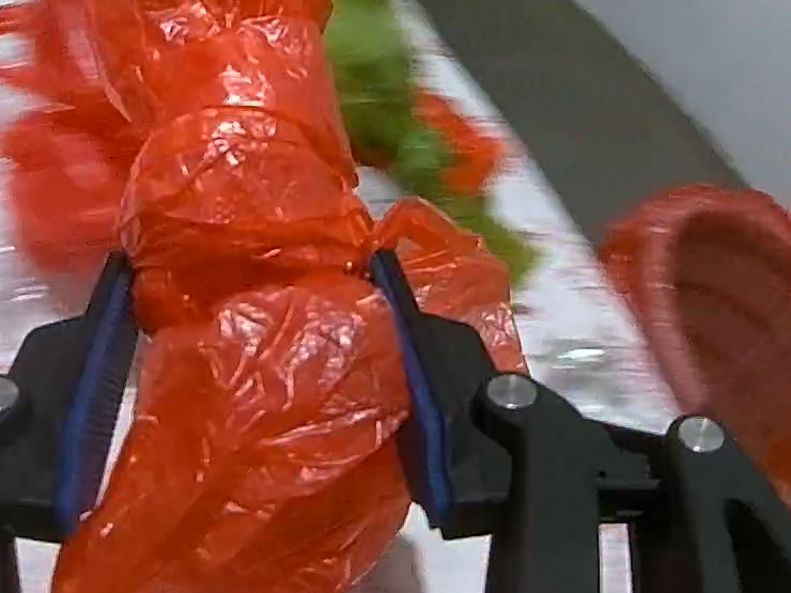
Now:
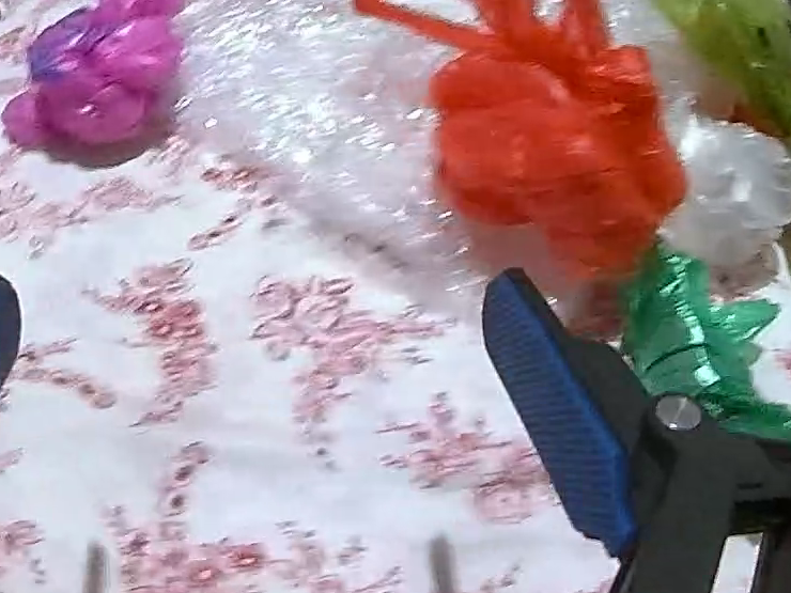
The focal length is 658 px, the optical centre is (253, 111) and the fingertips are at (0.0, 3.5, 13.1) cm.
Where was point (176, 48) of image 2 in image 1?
out of view
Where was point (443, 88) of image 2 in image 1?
out of view
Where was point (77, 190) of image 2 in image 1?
out of view
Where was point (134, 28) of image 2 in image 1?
out of view
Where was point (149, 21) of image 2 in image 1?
out of view
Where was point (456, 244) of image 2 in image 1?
[34, 286]
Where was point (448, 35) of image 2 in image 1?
[29, 86]
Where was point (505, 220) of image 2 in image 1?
[67, 269]
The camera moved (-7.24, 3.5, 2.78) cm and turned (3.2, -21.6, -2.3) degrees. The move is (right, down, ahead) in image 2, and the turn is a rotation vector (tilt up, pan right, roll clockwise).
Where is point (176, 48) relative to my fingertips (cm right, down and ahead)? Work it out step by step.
Match in image 1: out of view, so can't triangulate
Depth ≈ 30.8 cm
Right of the camera = (x − centre x) × depth / focal length = (176 − 253) × 30.8 / 658 = -3.6 cm
Down from the camera = (y − centre y) × depth / focal length = (48 − 111) × 30.8 / 658 = -2.9 cm
Offset = (right, down, depth) − fingertips = (-3.6, -2.9, 30.8) − (0.0, 3.5, 13.1) = (-3.6, -6.4, 17.7) cm
Between the fingers? no
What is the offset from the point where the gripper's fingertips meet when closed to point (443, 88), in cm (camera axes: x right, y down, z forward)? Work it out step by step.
Match in image 1: out of view, so can't triangulate
Depth ≈ 23.2 cm
Right of the camera ≈ 6.9 cm
Down from the camera ≈ -0.9 cm
Offset = (right, down, depth) − fingertips = (6.9, -0.9, 23.2) − (0.0, 3.5, 13.1) = (6.9, -4.4, 10.1) cm
Between the fingers? no
